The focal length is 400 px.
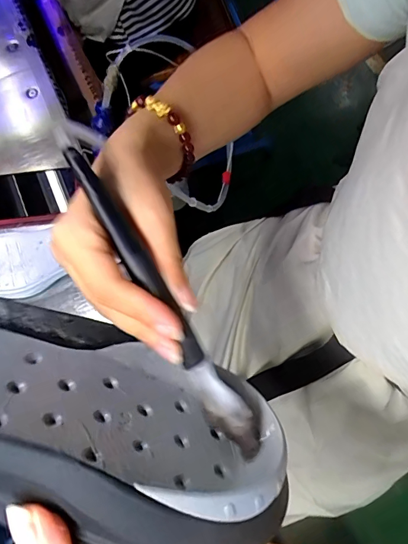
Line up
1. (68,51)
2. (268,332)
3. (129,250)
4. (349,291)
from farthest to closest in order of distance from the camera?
(68,51), (268,332), (349,291), (129,250)

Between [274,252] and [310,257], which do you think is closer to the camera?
[310,257]

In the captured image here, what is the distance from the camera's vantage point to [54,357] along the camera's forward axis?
216 millimetres

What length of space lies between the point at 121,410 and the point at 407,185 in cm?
17.9

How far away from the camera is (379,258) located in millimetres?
234

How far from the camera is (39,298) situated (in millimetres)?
533

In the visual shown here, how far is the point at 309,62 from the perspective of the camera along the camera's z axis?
0.293 m

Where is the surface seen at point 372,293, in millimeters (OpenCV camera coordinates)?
(107, 13, 252)

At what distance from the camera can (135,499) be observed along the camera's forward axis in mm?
147

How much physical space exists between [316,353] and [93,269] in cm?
24.7

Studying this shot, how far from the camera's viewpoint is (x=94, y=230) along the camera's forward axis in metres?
0.196

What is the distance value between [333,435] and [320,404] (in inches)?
1.96

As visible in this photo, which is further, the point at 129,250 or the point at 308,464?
the point at 308,464

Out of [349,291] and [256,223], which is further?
[256,223]

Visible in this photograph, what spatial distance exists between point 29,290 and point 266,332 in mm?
313

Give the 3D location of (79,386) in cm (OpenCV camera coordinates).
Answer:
(-6.4, 5.9, 20.7)

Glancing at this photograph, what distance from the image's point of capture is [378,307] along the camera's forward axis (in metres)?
0.251

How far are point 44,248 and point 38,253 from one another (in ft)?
0.036

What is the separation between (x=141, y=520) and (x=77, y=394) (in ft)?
0.235

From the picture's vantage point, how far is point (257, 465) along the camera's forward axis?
0.647ft

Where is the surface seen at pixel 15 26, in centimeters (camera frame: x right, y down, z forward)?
(-30.4, -39.6, 64.4)

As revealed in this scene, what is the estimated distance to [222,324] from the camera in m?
0.541

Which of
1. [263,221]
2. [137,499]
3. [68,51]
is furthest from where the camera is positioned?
[68,51]
